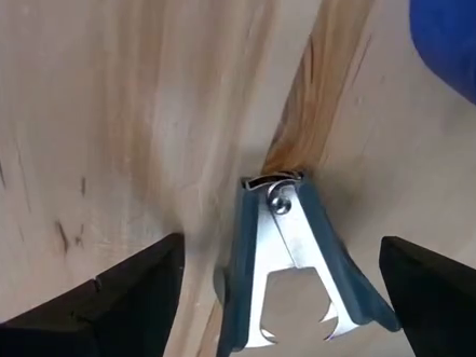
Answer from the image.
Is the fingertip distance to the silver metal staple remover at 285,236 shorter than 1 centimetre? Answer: no
